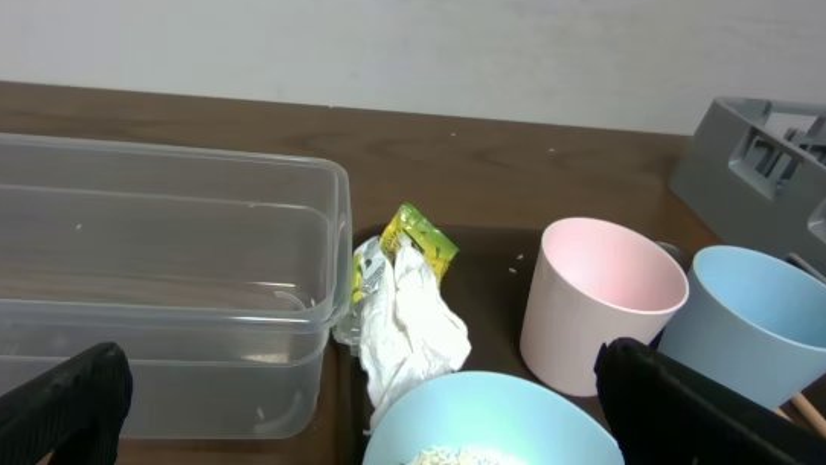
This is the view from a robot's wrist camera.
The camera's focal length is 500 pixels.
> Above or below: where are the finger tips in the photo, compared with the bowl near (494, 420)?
Above.
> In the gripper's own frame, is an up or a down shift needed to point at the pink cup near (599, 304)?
Down.
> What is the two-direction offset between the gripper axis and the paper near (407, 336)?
Right 23mm; down 120mm.
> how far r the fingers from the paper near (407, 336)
185mm.
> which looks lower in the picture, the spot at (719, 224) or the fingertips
The fingertips.
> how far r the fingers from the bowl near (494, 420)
173mm.
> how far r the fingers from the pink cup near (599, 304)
183mm.
